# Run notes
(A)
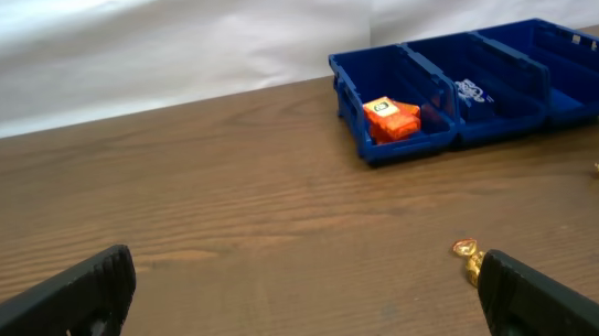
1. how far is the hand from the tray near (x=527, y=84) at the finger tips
approx. 39.4 centimetres
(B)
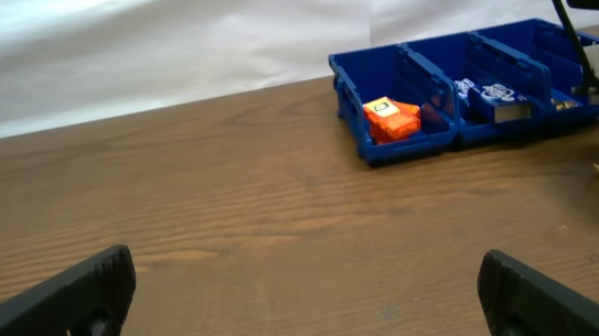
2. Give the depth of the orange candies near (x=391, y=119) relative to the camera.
approx. 39.5 centimetres
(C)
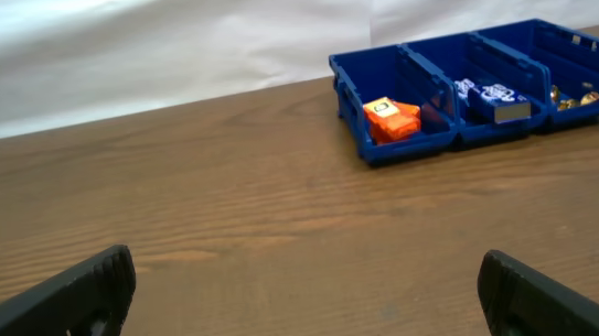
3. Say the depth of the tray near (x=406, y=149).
approx. 37.8 centimetres
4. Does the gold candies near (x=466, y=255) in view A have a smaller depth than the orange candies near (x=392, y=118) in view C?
yes
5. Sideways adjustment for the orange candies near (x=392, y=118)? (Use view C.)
right 8.4 centimetres
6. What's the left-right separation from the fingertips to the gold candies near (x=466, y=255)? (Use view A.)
right 12.3 centimetres
